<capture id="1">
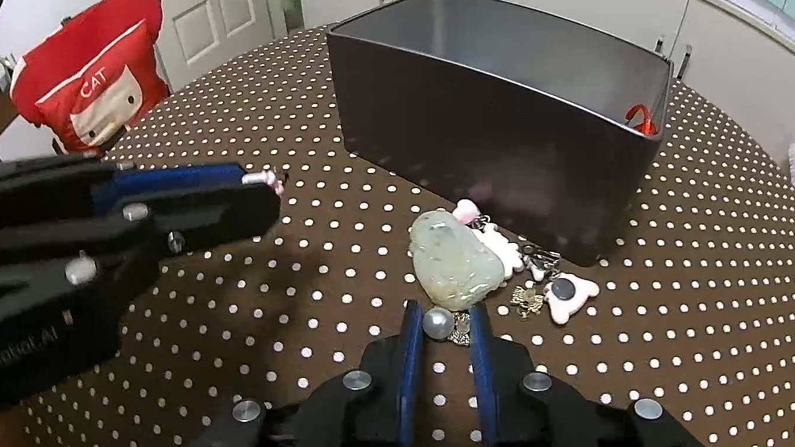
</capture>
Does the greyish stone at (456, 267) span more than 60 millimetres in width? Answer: Nope
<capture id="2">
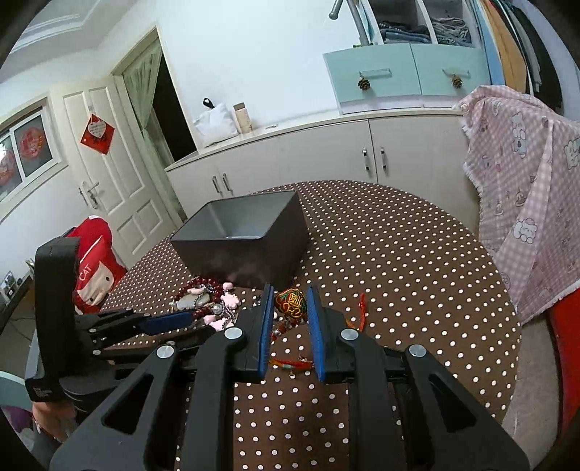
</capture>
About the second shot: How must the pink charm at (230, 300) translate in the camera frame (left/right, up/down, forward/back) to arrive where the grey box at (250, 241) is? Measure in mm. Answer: Right 27 millimetres, up 61 millimetres and back 31 millimetres
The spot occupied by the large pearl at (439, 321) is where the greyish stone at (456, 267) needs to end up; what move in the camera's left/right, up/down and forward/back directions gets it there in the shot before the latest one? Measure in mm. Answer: Left 6 millimetres, down 17 millimetres and back 13 millimetres
